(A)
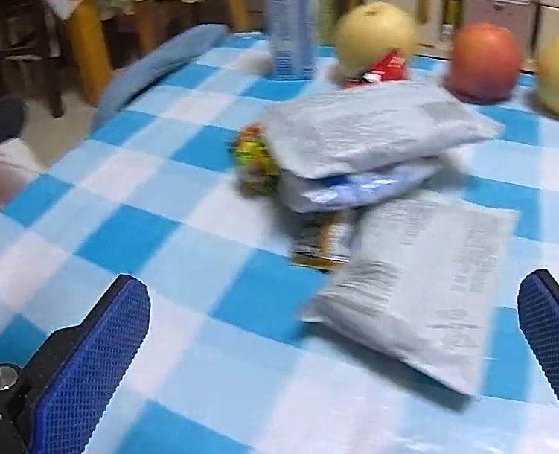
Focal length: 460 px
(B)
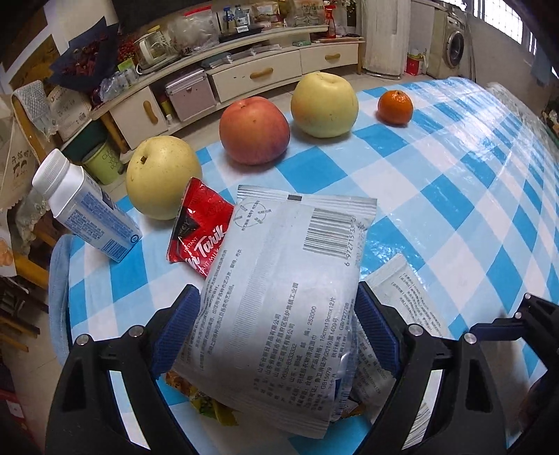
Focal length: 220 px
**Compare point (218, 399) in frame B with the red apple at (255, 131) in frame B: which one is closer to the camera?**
point (218, 399) in frame B

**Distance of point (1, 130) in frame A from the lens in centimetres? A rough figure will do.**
16

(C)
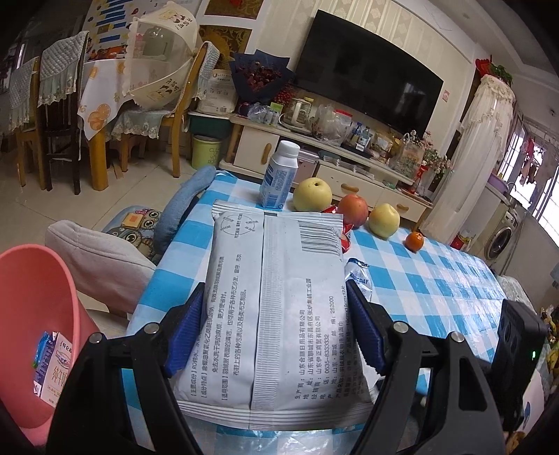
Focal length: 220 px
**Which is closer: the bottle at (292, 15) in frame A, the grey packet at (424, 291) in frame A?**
grey packet

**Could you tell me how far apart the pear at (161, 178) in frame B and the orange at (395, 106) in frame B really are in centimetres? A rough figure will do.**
29

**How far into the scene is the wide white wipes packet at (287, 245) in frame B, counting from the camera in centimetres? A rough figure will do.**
11

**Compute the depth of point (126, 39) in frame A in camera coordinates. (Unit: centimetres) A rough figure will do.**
171

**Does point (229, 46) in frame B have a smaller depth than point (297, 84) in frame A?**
no

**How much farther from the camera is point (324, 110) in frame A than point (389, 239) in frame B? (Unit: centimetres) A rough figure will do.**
12

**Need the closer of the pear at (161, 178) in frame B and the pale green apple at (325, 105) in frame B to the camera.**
pear

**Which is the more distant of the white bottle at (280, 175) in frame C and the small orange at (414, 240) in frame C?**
small orange

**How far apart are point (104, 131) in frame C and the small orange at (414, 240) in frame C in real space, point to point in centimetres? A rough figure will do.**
148

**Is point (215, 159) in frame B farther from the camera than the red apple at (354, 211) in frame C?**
no

